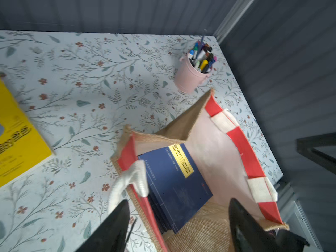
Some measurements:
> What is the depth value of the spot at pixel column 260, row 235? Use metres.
The depth is 0.061 metres.
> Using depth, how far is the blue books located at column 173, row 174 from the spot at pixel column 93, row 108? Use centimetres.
26.9 centimetres or so.
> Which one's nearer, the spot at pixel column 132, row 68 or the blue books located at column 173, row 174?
The blue books located at column 173, row 174 is the nearer one.
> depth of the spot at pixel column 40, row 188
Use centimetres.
Looks like 31.4 centimetres.
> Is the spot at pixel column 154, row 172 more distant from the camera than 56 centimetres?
No.
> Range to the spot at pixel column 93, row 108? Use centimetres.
Somewhere near 39.8 centimetres.
